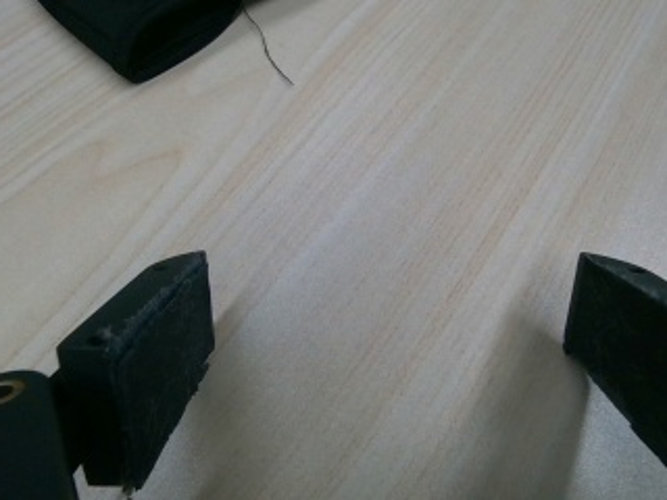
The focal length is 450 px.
Q: How far back from the lens is point (292, 144) in cm?
A: 13.1 centimetres
Q: Camera distance of point (351, 461) in cm?
A: 9.3 centimetres
Q: Between point (470, 123) and point (292, 144), what's the distance in cm?
A: 5.3 centimetres
Q: How far off is point (301, 128) from whoever took this picture in cm?
A: 13.4 centimetres
Q: Which has the lower depth value, point (601, 282) or point (470, 123)?
A: Point (601, 282)
Q: Range to point (73, 207) in cm?
A: 12.3 centimetres
Q: Can you measure point (301, 128) to point (601, 282) in cm?
A: 9.0 centimetres
Q: What is the depth value of point (495, 232) in cm?
A: 11.6 centimetres
